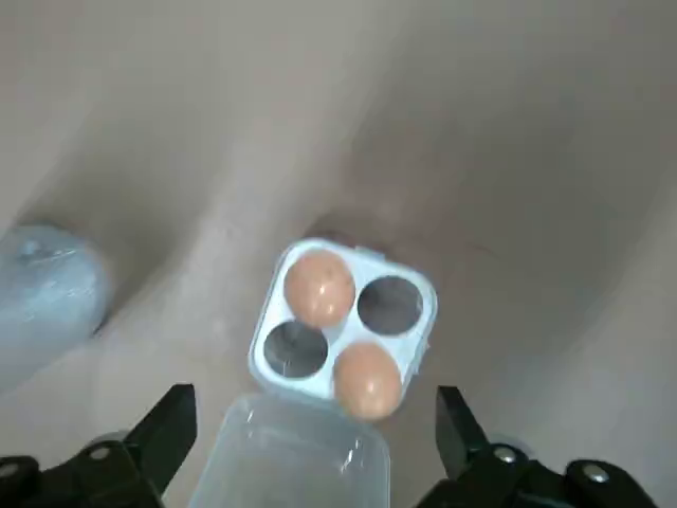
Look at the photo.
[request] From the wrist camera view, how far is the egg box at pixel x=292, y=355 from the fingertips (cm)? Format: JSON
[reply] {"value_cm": 12.0}
